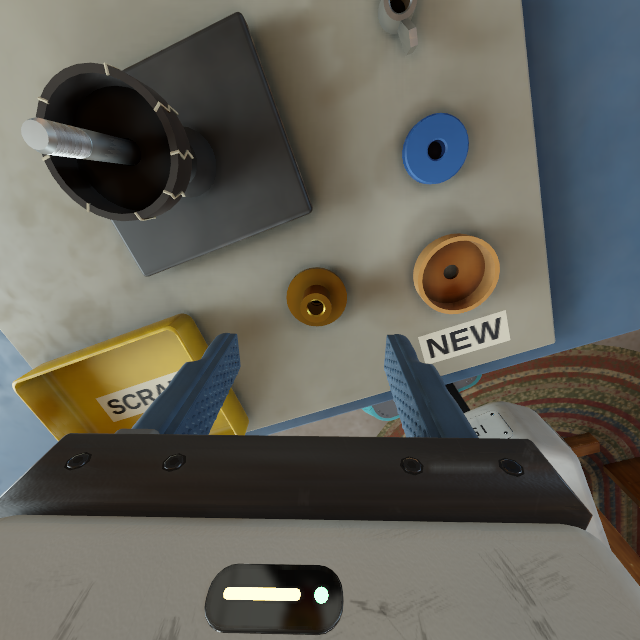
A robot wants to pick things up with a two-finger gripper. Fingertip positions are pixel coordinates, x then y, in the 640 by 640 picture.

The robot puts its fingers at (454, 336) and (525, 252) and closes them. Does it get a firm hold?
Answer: No

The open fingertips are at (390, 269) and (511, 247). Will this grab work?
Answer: Yes

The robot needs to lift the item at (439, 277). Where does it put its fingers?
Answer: [[418, 314], [488, 225]]

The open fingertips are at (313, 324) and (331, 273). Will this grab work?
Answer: Yes

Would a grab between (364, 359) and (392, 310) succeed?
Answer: No

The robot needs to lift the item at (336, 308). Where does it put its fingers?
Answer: [[277, 290], [358, 301]]

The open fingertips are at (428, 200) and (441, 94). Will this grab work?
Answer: Yes

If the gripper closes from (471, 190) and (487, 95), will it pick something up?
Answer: No

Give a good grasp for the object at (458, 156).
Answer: [[422, 97], [441, 199]]

